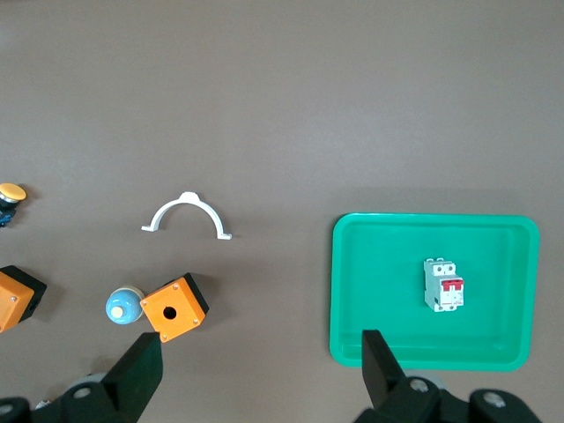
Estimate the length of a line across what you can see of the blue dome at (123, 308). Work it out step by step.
Physical span ≈ 6.3 cm
Endpoints: (123, 324), (124, 287)
Span in pixels = √((124 - 123)² + (324 - 287)²) = 37 px
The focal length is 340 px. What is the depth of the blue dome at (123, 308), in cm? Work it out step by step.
Distance from the camera = focal length · physical span / span in pixels = 340 · 6.3 / 37 = 57.9 cm
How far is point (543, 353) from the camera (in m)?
0.590
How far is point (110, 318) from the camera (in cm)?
56.8
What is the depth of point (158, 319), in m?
0.540
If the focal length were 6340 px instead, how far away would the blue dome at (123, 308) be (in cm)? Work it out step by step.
Distance from the camera = focal length · physical span / span in pixels = 6340 · 6.3 / 37 = 1079.5 cm
